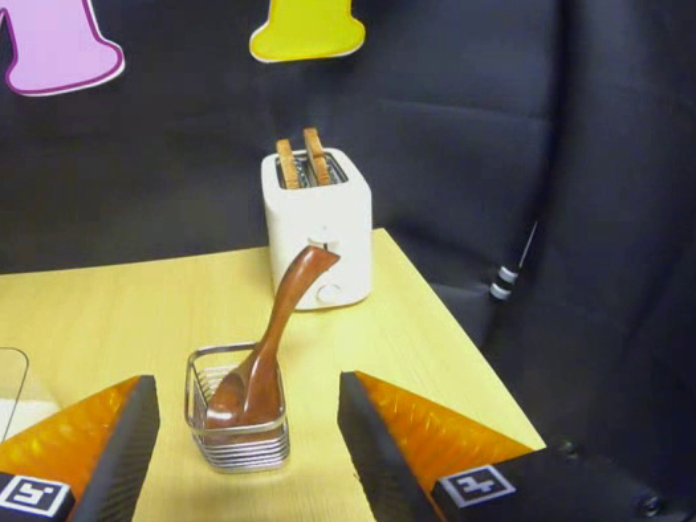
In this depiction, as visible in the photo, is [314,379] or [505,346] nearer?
[314,379]

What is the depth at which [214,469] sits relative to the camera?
32.4 cm

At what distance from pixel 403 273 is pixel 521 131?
0.30m

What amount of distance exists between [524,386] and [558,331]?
0.15 m

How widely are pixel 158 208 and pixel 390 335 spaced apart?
38.8 cm

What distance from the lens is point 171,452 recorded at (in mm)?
344

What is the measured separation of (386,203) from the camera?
69.5cm

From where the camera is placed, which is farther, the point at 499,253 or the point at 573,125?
the point at 499,253

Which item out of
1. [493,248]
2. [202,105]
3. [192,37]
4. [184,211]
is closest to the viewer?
[192,37]

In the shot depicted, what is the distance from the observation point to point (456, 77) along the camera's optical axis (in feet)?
1.82

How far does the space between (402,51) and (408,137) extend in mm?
148

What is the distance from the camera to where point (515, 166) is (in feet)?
2.07

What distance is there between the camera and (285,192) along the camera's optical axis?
478 millimetres

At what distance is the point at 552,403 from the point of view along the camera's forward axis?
26.24 inches

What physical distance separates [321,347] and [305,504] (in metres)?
0.21

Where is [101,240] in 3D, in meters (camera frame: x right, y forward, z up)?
(-0.379, 0.584, 0.028)

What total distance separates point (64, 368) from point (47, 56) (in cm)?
43.5

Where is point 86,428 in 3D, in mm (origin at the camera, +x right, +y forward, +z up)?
(-69, 97, -58)

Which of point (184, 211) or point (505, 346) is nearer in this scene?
point (184, 211)

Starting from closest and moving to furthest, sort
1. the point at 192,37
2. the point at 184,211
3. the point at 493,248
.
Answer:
the point at 192,37, the point at 184,211, the point at 493,248

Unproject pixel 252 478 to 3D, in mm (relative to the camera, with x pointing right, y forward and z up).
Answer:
(-67, 329, -222)

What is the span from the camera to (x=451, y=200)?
0.68 meters

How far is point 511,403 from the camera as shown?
0.40 metres
